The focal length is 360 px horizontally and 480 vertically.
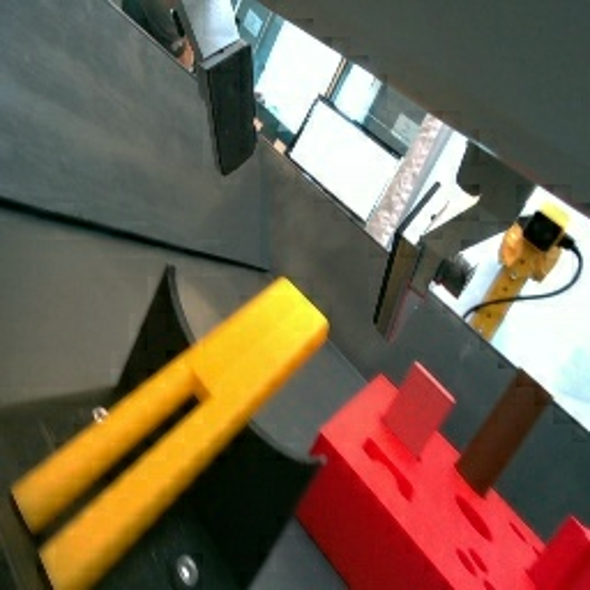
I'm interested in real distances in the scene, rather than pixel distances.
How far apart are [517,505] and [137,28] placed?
676 mm

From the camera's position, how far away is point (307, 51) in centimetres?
410.6

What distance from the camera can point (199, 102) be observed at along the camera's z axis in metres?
0.529

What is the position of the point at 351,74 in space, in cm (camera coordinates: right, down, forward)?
(69.3, -180.6, 392.0)

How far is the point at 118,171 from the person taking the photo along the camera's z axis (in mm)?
384

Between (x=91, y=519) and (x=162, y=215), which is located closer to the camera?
(x=91, y=519)

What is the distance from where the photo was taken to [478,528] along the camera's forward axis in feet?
1.030

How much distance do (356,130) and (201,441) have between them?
97.50 inches

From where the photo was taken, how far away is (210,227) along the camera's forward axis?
1.693 ft

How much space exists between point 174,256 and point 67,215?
0.130 metres

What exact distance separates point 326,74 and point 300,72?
0.318m

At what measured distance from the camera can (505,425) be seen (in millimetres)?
345

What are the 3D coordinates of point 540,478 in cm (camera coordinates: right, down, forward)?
(33.8, 18.5, 47.7)

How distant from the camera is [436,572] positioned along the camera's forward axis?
213 millimetres

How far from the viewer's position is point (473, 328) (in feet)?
1.766

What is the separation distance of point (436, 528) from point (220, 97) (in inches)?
9.72

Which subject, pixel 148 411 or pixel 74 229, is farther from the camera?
pixel 74 229

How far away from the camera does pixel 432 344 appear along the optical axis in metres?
0.549

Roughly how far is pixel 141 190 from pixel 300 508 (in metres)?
0.312

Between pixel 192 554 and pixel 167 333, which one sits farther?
pixel 167 333

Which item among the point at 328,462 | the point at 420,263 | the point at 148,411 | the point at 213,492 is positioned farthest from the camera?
the point at 328,462

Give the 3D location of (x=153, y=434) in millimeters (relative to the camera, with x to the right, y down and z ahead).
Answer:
(-76, 59, 202)

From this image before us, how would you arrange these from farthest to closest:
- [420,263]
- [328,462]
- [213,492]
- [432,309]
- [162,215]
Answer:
[432,309] → [162,215] → [328,462] → [213,492] → [420,263]
